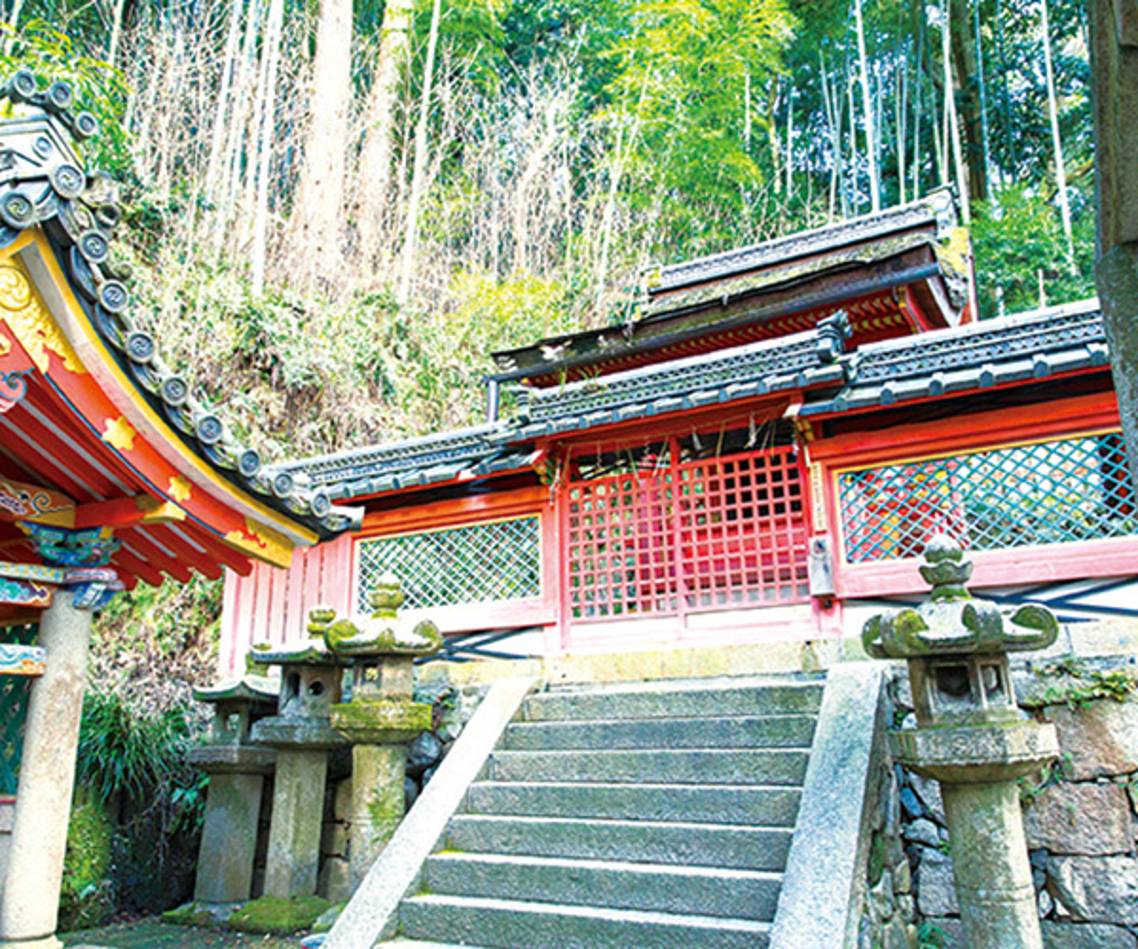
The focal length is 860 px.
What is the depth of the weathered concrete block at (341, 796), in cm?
707.0
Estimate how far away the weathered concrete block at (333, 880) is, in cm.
687.5
